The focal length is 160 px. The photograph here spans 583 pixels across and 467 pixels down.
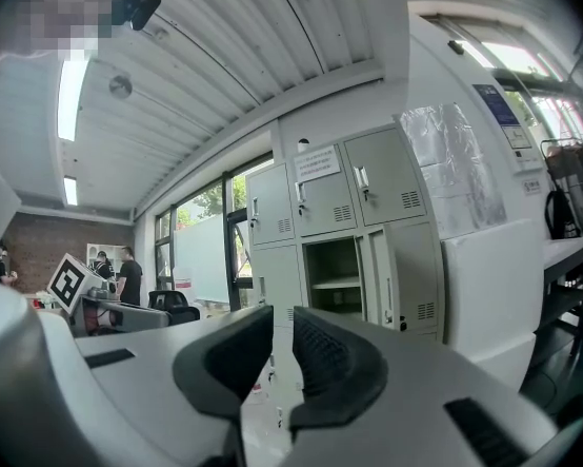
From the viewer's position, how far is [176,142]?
1646 mm

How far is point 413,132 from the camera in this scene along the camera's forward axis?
0.601 meters

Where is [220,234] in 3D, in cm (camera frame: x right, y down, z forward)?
(-102.2, 1.7, 216.3)

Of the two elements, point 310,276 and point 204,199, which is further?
point 204,199

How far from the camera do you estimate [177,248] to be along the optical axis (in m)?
2.678

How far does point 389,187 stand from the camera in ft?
1.971

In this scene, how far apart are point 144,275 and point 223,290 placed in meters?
2.433

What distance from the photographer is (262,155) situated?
6.218 ft

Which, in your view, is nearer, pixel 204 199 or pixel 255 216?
pixel 255 216

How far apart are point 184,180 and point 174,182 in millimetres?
305

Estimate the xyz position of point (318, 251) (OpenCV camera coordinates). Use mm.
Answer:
(165, 110, 967)

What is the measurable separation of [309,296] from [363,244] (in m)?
0.348

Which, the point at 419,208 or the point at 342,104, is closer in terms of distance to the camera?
the point at 419,208

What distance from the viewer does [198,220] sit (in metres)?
2.469

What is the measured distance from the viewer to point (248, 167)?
2.008 metres

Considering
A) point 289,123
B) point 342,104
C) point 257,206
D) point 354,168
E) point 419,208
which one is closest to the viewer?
point 419,208

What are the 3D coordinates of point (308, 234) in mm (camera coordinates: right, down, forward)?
(82, 5, 743)

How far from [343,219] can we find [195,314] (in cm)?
121.2

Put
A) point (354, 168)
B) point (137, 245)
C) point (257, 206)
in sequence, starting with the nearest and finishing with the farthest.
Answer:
point (354, 168) < point (257, 206) < point (137, 245)

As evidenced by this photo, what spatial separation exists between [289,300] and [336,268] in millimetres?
429

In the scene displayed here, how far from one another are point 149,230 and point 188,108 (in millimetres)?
3105

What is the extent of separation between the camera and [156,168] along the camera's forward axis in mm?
1994

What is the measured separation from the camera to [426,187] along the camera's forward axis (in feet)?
1.748
